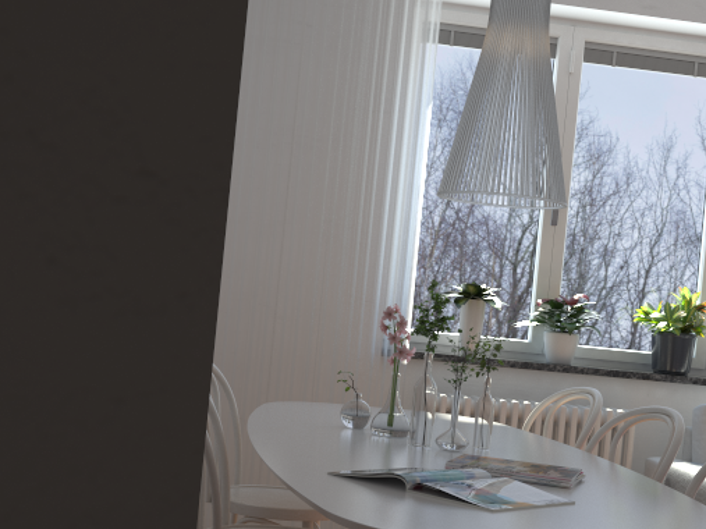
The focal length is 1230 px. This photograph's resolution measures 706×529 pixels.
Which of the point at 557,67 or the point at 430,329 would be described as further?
the point at 557,67

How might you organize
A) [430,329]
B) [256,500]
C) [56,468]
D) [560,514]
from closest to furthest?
[56,468] → [560,514] → [430,329] → [256,500]

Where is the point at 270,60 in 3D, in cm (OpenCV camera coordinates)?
(-33, -82, 498)

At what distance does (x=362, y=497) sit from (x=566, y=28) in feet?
12.1

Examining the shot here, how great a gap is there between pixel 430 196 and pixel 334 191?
56 cm

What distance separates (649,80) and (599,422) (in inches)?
62.9

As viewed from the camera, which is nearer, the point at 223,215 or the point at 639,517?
the point at 223,215

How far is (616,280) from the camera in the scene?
5.50 meters

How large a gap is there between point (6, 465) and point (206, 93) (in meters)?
0.11

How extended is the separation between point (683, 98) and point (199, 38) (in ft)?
18.0

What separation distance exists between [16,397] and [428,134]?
15.7 feet

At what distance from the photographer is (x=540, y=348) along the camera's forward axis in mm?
5409

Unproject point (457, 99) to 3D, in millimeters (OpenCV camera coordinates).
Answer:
(457, -722, 5421)

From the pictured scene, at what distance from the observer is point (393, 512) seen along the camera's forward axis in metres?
2.04

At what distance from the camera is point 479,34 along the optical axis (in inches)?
213

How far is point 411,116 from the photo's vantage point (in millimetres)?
5044

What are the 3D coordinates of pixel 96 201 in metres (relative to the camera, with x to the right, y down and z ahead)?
(-0.07, -0.02, 0.33)

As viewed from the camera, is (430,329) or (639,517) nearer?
(639,517)

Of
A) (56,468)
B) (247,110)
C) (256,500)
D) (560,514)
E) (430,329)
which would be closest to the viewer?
(56,468)

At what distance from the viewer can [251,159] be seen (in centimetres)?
499

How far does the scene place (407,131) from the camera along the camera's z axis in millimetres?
5060

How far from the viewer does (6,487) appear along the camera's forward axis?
32 cm

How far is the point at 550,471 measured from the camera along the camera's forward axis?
264cm
